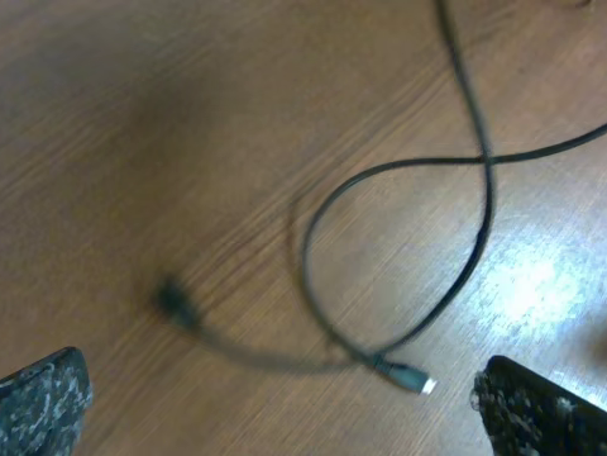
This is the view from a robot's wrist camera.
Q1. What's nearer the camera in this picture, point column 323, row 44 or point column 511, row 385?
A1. point column 511, row 385

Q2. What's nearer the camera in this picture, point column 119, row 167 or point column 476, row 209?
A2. point column 119, row 167

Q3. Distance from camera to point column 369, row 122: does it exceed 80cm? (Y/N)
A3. N

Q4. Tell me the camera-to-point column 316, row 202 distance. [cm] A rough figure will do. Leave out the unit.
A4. 34

